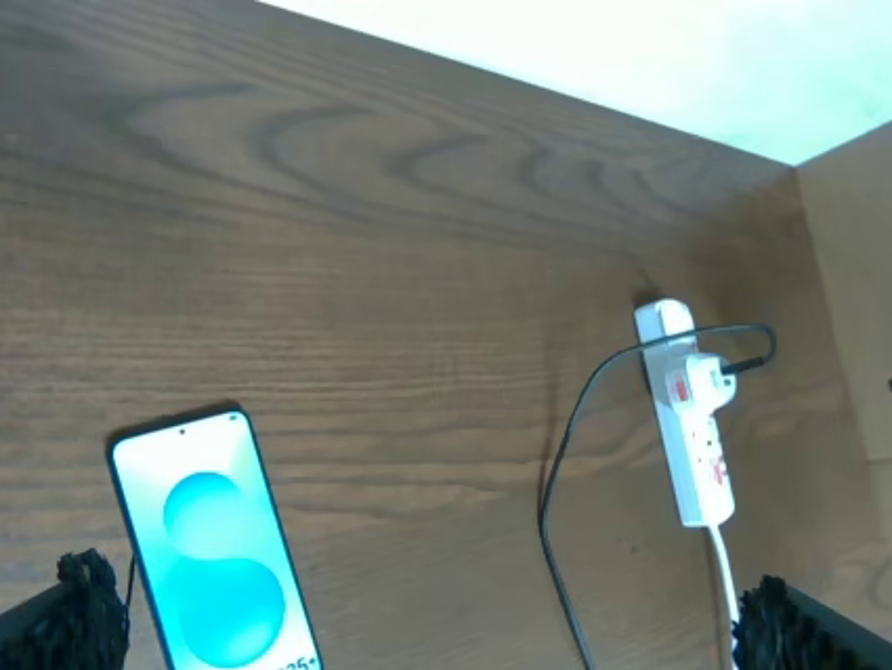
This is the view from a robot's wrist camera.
The sideways correction needed to align the end effector with the phone seen at (185,461) is 129 mm to the left.
